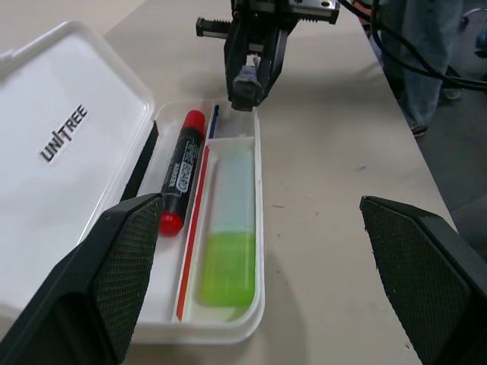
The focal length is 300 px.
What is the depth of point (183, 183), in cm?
19.1
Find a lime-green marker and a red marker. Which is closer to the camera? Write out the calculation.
Lime-green marker: at (229, 270), depth ~ 14.7 cm
Red marker: at (179, 176), depth ~ 19.4 cm
Comparison: 14.7 < 19.4
Closer to the camera: lime-green marker
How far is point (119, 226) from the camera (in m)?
0.071
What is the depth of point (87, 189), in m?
0.173
